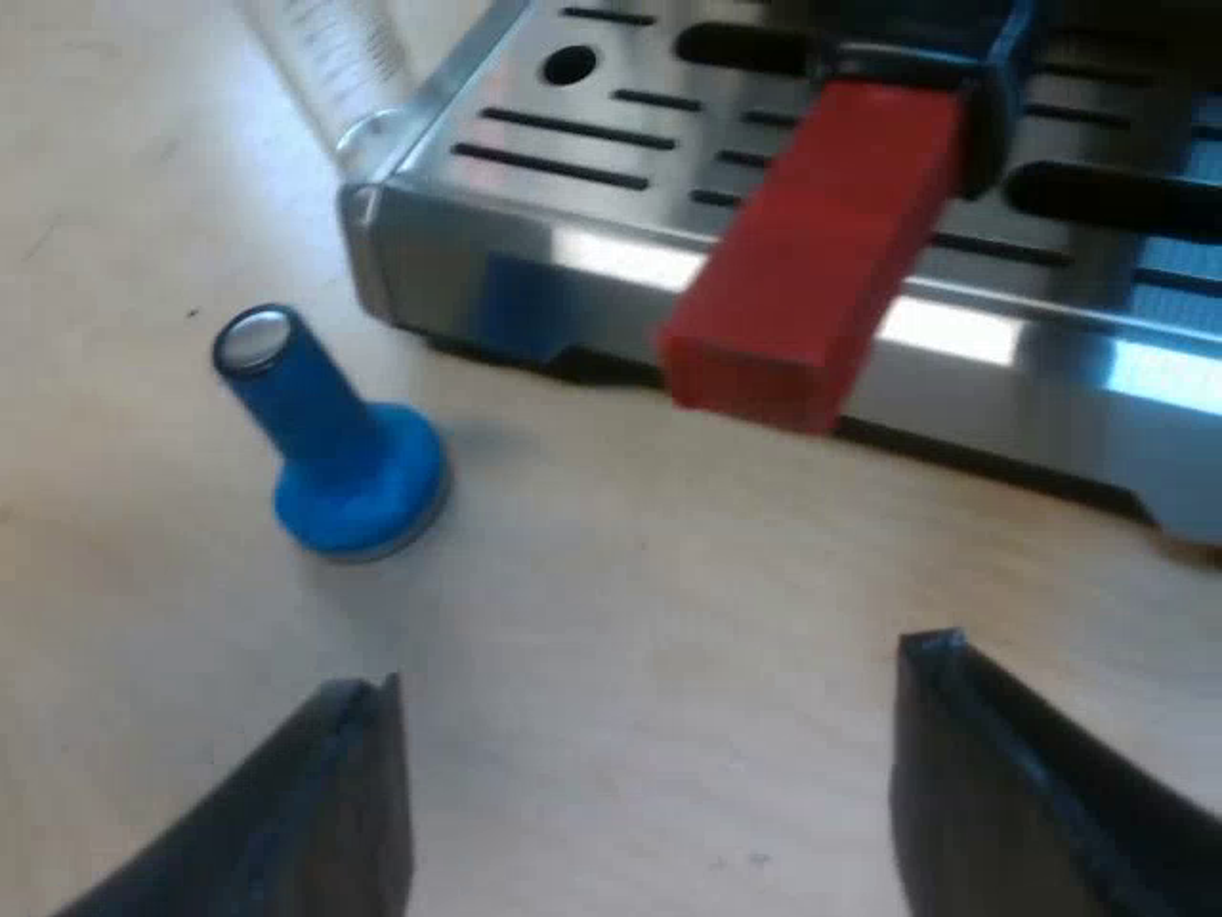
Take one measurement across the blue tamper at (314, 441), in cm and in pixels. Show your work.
Real span ≈ 7.4 cm
Opposite edges: (212, 358), (422, 530)
Span in pixels = √((422 - 212)² + (530 - 358)²) = 271 px
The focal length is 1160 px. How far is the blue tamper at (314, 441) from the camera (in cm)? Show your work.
Distance = focal length · real span / span in pixels = 1160 · 7.4 / 271 = 31.7 cm
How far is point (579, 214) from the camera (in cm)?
31.1
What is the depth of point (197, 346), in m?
0.406
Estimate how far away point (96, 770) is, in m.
0.316
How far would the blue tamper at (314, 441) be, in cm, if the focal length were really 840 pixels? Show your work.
Distance = focal length · real span / span in pixels = 840 · 7.4 / 271 = 22.9 cm
